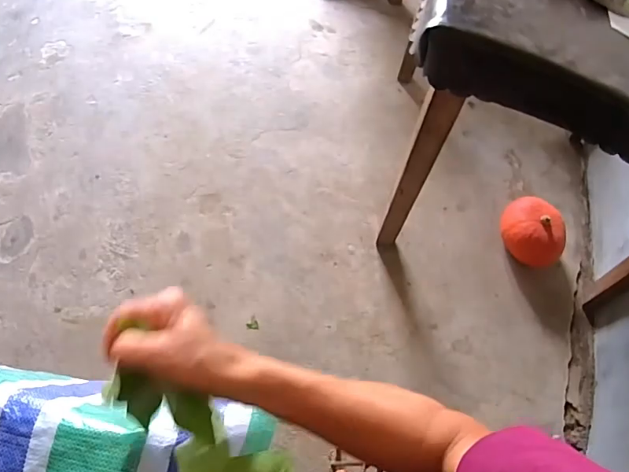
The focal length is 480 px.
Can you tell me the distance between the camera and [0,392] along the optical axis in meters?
0.405

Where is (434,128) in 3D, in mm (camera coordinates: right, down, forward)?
(196, -181, 762)

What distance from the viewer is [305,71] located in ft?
4.752

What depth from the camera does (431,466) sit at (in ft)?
1.092

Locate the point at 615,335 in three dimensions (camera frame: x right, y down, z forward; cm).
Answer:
(74.9, 20.6, 100.6)

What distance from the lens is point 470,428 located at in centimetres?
34.8

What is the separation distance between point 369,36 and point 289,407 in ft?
4.896

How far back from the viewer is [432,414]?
0.351 meters

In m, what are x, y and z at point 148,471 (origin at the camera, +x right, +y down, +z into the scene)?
(-0.154, 0.215, 0.388)

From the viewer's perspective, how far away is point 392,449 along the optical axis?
1.095ft

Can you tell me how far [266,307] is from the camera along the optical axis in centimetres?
108.3

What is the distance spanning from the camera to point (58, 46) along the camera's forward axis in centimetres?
145.6

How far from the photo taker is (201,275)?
3.593 feet
